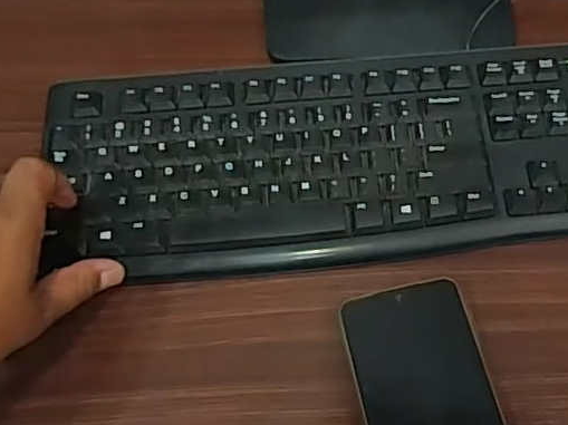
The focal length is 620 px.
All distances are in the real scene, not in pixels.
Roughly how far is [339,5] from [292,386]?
295 millimetres

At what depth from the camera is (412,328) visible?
1.165 ft

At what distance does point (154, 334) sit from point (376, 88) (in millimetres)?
219

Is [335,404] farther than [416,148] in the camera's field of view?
No

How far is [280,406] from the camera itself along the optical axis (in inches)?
13.94

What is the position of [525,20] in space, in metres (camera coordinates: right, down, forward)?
(0.191, -0.152, 0.486)

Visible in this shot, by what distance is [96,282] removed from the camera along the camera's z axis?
1.253ft

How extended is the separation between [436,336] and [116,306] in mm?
196

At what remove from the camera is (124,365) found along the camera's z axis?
0.378m

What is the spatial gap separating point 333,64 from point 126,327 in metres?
0.224

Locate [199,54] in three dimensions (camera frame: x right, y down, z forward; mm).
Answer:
(-60, -115, 492)

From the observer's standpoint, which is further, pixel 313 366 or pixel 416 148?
pixel 416 148

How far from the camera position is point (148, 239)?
400mm

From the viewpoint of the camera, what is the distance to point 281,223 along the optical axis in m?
0.397

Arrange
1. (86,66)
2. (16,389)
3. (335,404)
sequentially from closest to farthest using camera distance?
(335,404) < (16,389) < (86,66)

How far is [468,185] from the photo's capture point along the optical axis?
391mm

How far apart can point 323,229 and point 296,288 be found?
1.59 inches

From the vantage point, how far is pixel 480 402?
33.1 centimetres

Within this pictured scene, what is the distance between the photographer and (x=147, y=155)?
16.86 inches

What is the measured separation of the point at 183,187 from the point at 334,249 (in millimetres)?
104

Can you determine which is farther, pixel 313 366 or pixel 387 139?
pixel 387 139

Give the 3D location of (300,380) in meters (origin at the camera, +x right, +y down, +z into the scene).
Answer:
(0.010, 0.099, 0.357)

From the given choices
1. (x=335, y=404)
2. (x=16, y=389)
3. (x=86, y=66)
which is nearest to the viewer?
(x=335, y=404)
